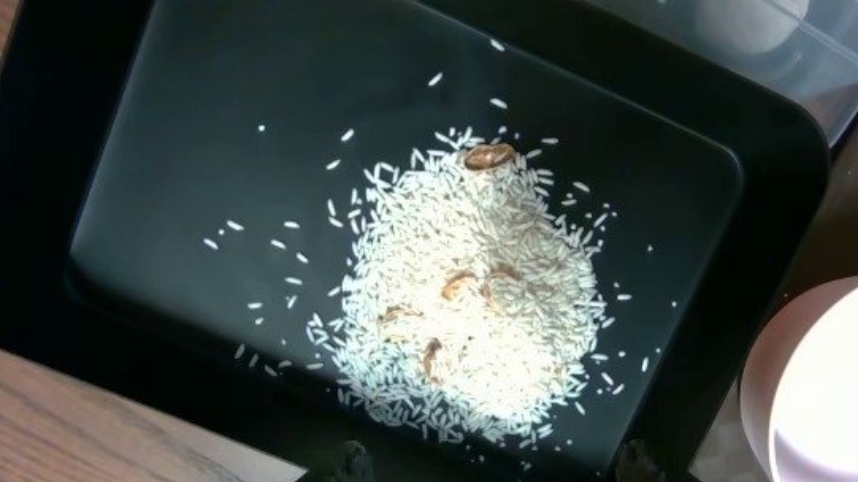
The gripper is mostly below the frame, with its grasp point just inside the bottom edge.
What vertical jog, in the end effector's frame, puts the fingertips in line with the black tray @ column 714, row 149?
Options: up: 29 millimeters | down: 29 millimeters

up: 29 millimeters

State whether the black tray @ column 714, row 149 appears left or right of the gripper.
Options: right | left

right

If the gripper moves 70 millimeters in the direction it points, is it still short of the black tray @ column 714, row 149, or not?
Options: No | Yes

Yes

